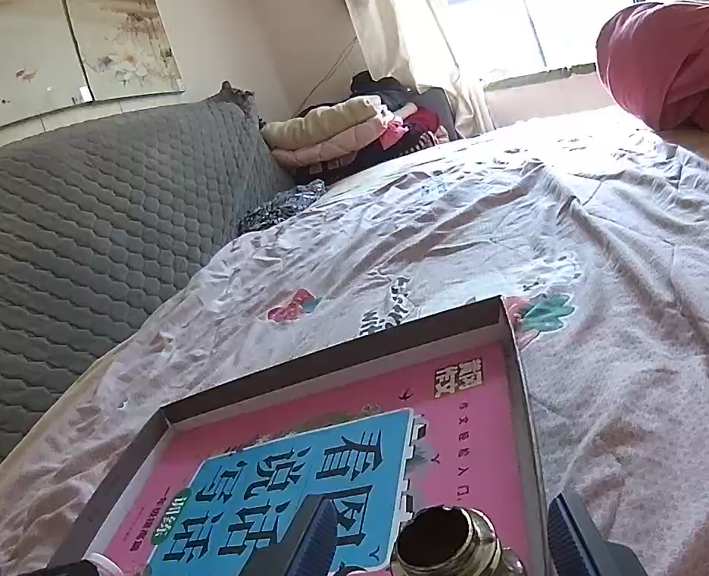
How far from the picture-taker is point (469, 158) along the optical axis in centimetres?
111.0

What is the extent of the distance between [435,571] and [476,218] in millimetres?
508

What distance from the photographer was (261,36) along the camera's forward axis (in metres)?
2.700

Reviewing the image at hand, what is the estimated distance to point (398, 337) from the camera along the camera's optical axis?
0.308 m

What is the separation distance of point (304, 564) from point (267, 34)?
3182 millimetres

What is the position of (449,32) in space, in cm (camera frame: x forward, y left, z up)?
(236.6, -45.7, 150.3)

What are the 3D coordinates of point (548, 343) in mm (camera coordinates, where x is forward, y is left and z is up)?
(272, -121, -33)

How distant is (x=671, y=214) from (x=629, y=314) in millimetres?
200

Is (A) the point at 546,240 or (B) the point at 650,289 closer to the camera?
(B) the point at 650,289

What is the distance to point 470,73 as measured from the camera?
8.106ft

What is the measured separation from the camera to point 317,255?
0.700 meters

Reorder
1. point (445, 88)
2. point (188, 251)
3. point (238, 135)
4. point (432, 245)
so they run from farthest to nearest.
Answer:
point (445, 88)
point (238, 135)
point (188, 251)
point (432, 245)

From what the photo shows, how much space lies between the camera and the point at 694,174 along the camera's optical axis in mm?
445

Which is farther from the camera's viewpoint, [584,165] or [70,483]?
[584,165]

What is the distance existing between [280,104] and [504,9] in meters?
1.762

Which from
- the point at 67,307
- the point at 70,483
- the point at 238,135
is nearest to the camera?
the point at 70,483

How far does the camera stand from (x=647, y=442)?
6.32 inches

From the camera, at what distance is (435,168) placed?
42.53 inches

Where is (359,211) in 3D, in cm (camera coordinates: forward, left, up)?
(89.0, -0.6, 14.8)

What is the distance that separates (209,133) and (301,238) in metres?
0.941

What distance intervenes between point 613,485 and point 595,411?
50 millimetres

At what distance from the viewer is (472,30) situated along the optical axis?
2.997 meters

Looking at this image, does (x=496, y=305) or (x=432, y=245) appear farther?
(x=432, y=245)
